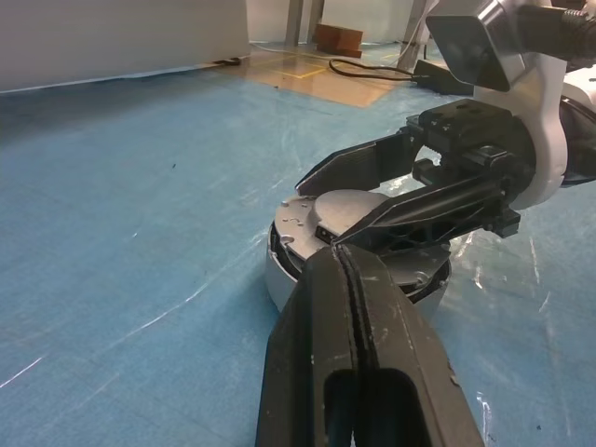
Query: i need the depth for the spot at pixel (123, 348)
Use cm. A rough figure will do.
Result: Roughly 16 cm from the viewpoint.
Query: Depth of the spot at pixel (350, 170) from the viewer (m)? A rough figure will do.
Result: 0.21 m or so.
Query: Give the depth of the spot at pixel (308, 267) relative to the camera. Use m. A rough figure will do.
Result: It's roughly 0.08 m from the lens.
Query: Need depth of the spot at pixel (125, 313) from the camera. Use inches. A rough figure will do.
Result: Depth: 7 in.
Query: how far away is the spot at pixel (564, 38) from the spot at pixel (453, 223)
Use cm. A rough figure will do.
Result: That's roughly 8 cm.
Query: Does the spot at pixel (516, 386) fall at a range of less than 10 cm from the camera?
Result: No
